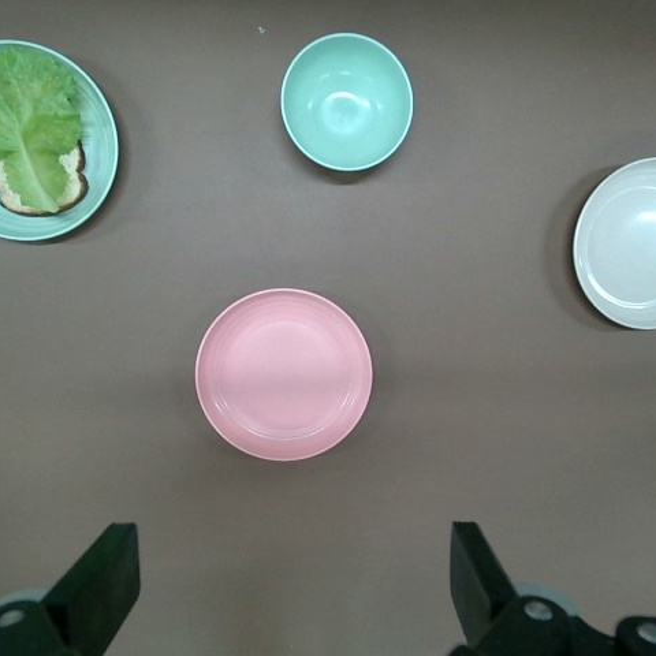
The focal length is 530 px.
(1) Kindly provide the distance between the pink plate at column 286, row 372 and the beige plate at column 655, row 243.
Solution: 46 cm
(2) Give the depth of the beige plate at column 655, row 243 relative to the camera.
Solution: 62 cm
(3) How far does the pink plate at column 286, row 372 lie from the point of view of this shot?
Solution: 62 cm
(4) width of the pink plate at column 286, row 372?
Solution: 20 cm
